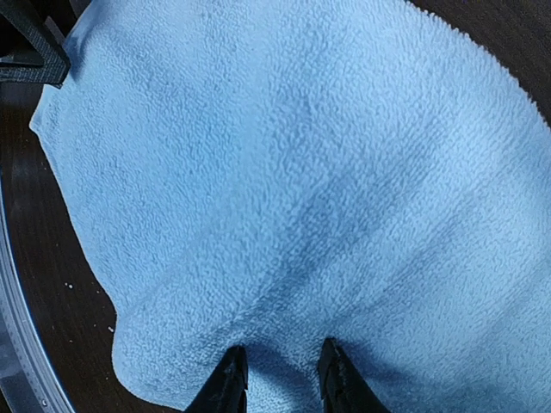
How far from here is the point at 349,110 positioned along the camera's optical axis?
0.276 feet

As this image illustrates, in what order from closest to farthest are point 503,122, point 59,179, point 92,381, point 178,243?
point 503,122 → point 178,243 → point 59,179 → point 92,381

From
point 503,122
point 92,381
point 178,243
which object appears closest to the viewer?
point 503,122

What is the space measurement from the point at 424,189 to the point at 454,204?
0.011 metres

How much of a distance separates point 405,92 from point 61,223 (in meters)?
0.209

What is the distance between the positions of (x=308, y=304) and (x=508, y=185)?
0.075m

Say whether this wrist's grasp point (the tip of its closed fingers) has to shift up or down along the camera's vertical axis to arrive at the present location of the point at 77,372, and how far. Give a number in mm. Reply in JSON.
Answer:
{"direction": "down", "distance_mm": 80}

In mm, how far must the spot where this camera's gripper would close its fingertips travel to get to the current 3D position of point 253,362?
12

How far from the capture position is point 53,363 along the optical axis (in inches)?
7.39

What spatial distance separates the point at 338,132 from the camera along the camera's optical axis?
85 millimetres

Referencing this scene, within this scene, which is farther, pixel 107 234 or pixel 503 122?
pixel 107 234

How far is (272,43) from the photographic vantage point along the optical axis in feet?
0.298

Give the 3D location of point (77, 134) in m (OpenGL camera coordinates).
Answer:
(-0.109, 0.038, -0.128)

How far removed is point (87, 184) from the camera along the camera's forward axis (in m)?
0.126

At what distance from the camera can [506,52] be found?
0.070m

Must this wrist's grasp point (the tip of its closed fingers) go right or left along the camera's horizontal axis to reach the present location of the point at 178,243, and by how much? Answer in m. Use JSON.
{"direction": "left", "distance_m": 0.040}

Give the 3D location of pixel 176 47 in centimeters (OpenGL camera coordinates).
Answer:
(-4.4, 6.6, -10.5)

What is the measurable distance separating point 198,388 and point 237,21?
147mm

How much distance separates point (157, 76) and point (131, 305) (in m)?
0.102

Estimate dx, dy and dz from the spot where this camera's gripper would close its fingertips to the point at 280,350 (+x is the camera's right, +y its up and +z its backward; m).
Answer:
(-0.001, 0.003, -0.002)

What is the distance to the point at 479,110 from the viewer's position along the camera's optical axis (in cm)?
7.3

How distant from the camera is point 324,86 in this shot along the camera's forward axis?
8.6 centimetres

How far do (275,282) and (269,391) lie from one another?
46mm

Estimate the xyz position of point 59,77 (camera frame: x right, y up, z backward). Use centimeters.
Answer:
(-12.2, 7.0, -11.9)

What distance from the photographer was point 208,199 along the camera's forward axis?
102mm

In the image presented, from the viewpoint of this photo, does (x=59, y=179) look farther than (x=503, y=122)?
Yes

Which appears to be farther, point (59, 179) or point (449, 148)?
point (59, 179)
